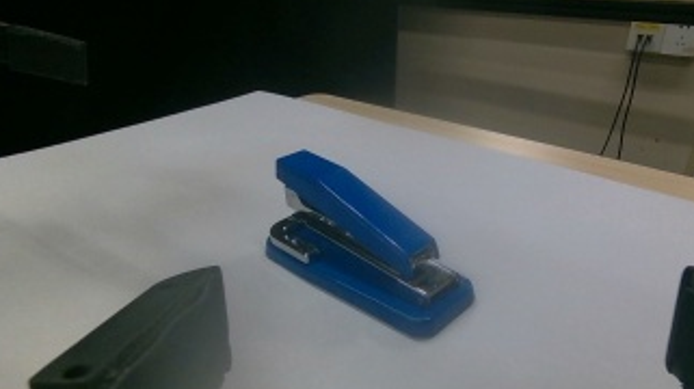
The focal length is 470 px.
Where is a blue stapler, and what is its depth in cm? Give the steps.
Location: (349, 243)
Opposite edges: (336, 295), (390, 204)
Size in the image = √((390 - 336)² + (295 - 204)²) = 106 px
True size ≈ 5.8 cm
Depth = focal length · true size / size in the image = 470 · 5.8 / 106 = 25.7 cm
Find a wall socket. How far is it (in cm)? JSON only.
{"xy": [675, 37], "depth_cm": 118.9}
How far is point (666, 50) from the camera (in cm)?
121.1
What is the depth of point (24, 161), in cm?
44.5
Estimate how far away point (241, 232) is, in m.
0.325
